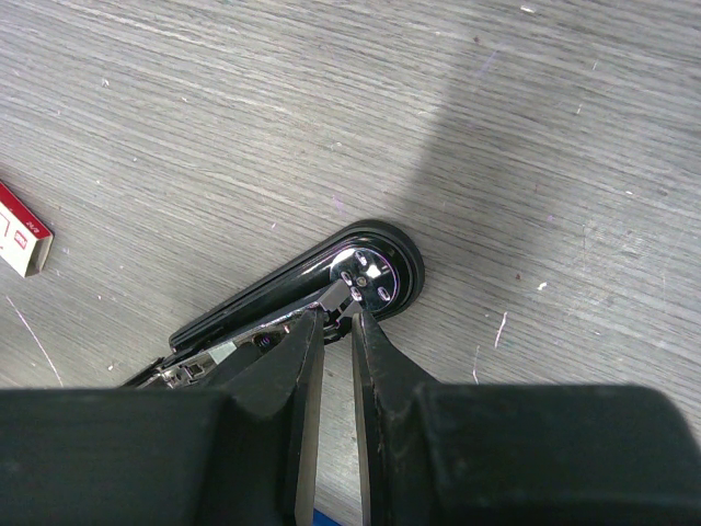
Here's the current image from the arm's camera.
How far do you reckon point (138,359) is from point (658,181), in meters? Tell me briefly.
=> roughly 0.285 meters
closest to cam between point (49,376) and point (138,359)? Tell me briefly.
=> That would be point (138,359).
How far away does point (19,326) sit from the point where this was shot, in meters? Tell me briefly.
=> Its depth is about 0.319 meters.
Depth-wise, which is further back, point (250,55) or point (519,87)? Tell me briefly.
=> Point (250,55) is further away.
If I'm looking through this camera, how far away is point (586,168), in meters? Tell me briefly.
=> Close to 0.138 meters.
For this image, determine the depth of point (658,181). (in meters) Tell me briefly.
=> Approximately 0.132 meters.
Could you work out the distance between point (586,168) and point (49,376), in meters? Tell me briefly.
=> Roughly 0.381 meters.
